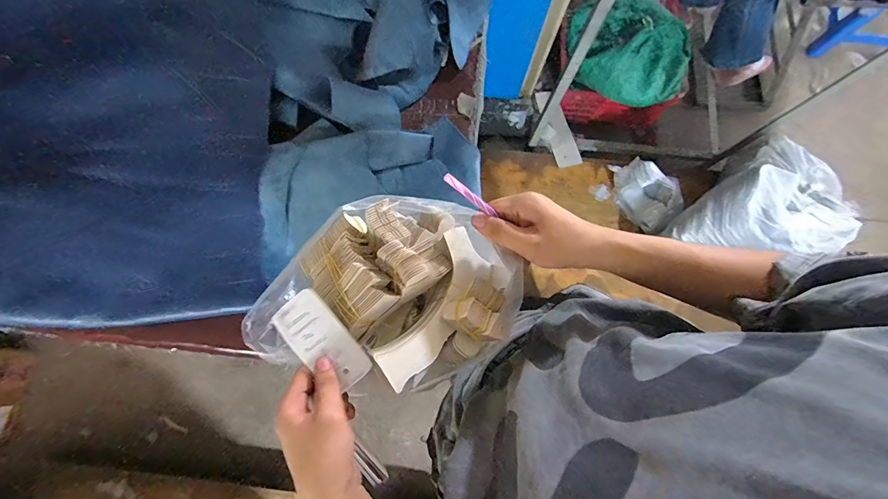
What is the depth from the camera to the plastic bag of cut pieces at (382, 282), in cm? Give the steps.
Edges: (254, 303), (521, 303)
Physical size parallel to the image plane ≈ 28.5 cm
Size in pixels = 521 − 254 = 267 px
Focal length ≈ 390 px
Depth = focal length × physical size ÷ size in pixels = 390 × 28.5 ÷ 267 = 41.6 cm
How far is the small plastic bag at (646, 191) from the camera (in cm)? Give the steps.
Edges: (636, 157), (658, 232)
Physical size parallel to the image plane ≈ 26.4 cm
Size in pixels = √((658 − 636)² + (232 − 157)²) = 78 px
Depth = focal length × physical size ÷ size in pixels = 390 × 26.4 ÷ 78 = 132.0 cm
